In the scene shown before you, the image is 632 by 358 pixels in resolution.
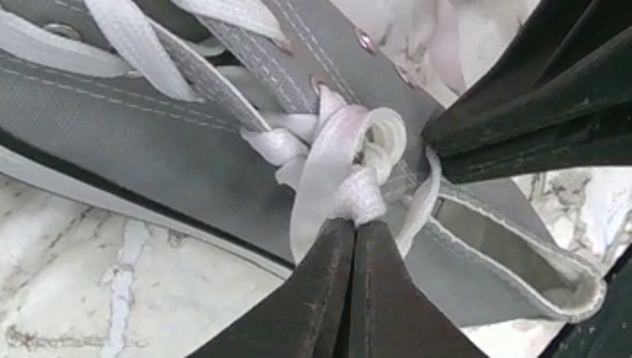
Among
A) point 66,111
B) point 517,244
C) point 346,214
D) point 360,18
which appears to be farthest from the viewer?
point 360,18

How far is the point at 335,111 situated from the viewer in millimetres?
178

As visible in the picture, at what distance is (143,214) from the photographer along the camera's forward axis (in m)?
0.209

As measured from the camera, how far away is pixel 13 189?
20.7cm

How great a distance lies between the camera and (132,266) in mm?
227

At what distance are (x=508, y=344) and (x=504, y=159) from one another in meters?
0.147

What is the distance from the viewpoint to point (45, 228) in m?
0.213

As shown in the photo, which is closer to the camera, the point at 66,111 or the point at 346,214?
the point at 346,214

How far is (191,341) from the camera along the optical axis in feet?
0.785

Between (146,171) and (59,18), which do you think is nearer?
(59,18)

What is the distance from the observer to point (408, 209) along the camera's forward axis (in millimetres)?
199

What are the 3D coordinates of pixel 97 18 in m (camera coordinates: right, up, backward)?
(-0.044, 0.033, -0.161)

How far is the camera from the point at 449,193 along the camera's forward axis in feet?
0.708

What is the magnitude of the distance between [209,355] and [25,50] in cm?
10.5

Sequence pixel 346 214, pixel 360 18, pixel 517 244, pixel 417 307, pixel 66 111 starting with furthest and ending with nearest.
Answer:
pixel 360 18
pixel 517 244
pixel 66 111
pixel 346 214
pixel 417 307

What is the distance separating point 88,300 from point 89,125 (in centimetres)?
6.0

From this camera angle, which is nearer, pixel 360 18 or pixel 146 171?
pixel 146 171

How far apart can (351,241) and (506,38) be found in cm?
19.5

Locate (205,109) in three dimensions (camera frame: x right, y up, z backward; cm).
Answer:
(-2.6, 1.7, -18.7)

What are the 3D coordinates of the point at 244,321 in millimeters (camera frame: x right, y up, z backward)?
(-8, -17, -96)

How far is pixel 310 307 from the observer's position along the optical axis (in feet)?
0.324

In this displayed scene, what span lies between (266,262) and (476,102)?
3.29 inches

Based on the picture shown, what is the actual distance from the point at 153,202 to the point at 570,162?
10.5cm
